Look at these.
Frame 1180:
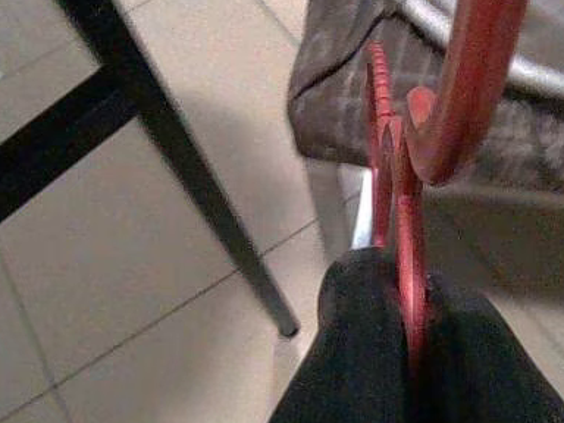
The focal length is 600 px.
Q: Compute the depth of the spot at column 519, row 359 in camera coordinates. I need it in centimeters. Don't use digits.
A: Seven centimetres.
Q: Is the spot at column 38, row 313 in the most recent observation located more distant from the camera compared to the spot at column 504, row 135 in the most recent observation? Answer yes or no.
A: Yes.
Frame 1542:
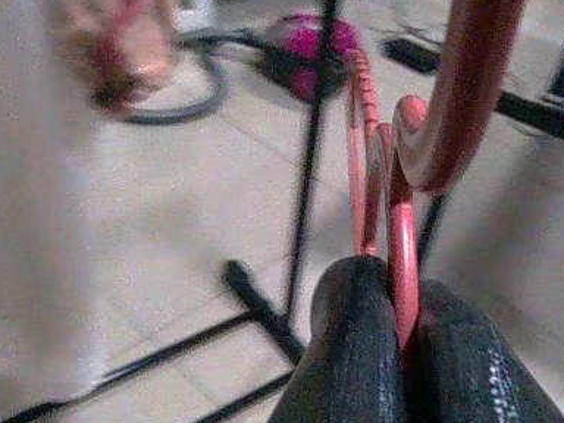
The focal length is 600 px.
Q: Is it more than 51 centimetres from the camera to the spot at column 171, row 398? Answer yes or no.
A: Yes.
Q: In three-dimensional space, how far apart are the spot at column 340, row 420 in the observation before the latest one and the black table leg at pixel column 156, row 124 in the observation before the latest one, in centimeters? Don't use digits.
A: Thirty-six centimetres.
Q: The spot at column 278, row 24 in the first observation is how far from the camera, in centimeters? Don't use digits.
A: One hundred five centimetres.
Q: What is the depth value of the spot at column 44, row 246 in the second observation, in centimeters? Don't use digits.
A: Forty-eight centimetres.
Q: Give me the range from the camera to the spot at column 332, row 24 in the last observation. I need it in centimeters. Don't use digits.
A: Sixty-seven centimetres.
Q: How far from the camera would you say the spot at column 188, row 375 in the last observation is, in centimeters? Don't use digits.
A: Ninety-two centimetres.
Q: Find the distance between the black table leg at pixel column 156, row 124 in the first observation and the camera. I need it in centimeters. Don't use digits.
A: Forty centimetres.
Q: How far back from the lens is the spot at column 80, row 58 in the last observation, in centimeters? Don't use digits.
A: Thirty-nine centimetres.
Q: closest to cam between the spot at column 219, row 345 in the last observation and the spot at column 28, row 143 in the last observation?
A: The spot at column 28, row 143 in the last observation.
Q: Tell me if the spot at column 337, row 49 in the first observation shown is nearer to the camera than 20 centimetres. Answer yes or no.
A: No.
